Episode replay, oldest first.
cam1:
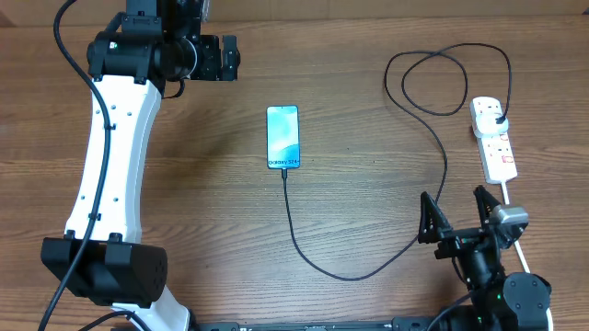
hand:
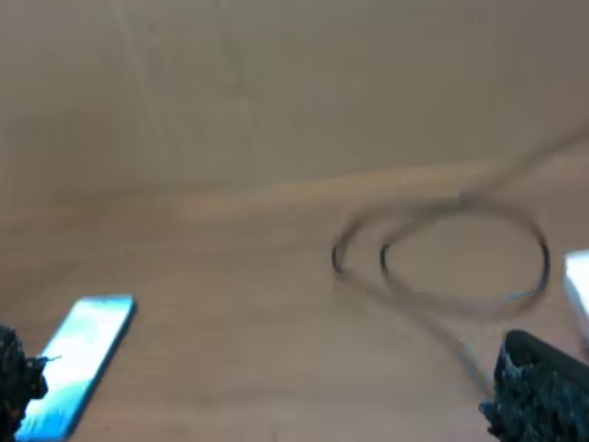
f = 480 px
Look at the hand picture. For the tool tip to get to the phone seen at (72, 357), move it 7in to the left, 11in down and 11in forward.
